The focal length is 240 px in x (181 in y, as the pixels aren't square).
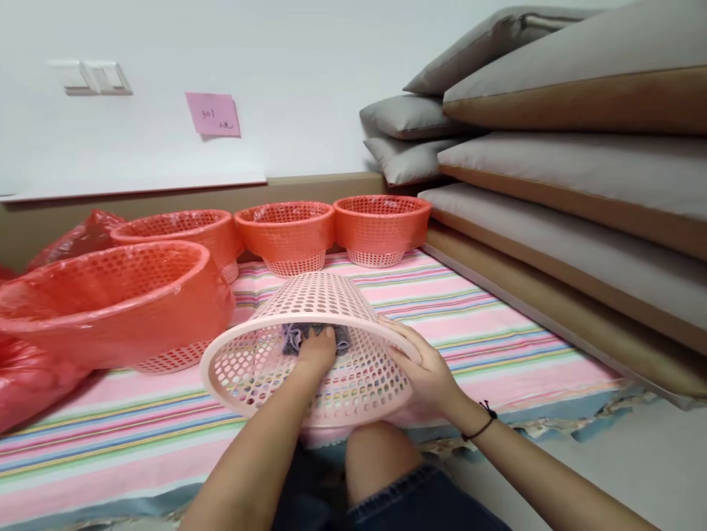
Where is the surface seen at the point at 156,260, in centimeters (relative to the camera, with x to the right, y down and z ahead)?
(-45.0, -1.4, 48.5)

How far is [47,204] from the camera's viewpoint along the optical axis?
77.8cm

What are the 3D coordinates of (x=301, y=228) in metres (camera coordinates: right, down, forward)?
(-0.140, -0.129, 0.609)

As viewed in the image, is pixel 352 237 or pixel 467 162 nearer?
pixel 467 162

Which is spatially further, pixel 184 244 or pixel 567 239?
pixel 567 239

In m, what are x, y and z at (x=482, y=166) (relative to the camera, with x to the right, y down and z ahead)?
(0.289, -0.301, 0.585)

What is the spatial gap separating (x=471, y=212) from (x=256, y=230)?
57.3 cm

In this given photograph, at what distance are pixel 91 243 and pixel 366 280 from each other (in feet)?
2.743

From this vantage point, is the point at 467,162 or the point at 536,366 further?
the point at 467,162

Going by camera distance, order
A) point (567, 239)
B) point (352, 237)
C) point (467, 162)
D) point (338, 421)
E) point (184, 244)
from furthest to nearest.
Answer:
point (352, 237), point (467, 162), point (567, 239), point (184, 244), point (338, 421)

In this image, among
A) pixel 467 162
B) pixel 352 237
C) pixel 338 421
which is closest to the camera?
pixel 338 421

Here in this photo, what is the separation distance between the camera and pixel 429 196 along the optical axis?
2.616 feet

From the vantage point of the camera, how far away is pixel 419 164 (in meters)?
0.763

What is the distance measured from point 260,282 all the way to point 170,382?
421 millimetres

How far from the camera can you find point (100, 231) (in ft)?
1.942

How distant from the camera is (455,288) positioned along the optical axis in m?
0.743

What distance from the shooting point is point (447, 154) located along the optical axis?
65.4 centimetres

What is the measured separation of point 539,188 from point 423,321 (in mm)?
418

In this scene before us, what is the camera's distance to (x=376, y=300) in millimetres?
670

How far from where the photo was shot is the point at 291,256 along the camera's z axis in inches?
27.13

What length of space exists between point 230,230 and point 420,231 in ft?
1.851

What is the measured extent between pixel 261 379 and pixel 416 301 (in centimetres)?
45.1

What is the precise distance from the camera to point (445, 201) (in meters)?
0.751
